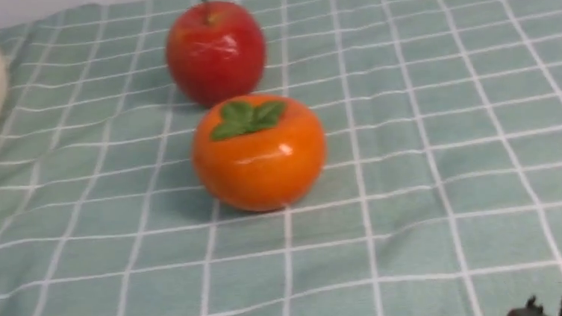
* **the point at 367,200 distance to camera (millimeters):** 422
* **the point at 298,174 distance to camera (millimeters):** 403
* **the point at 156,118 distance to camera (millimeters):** 555
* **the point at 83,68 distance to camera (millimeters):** 653
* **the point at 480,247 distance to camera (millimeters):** 369
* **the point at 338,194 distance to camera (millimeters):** 433
